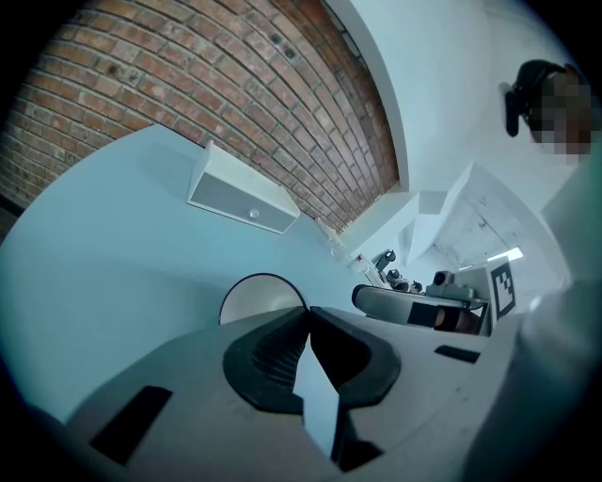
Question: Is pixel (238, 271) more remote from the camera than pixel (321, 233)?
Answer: No

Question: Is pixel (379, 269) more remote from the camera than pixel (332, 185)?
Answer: Yes

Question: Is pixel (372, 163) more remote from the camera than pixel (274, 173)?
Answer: Yes

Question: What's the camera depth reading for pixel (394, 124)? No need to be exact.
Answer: 49 centimetres

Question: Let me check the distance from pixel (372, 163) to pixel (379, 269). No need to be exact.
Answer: 203 centimetres

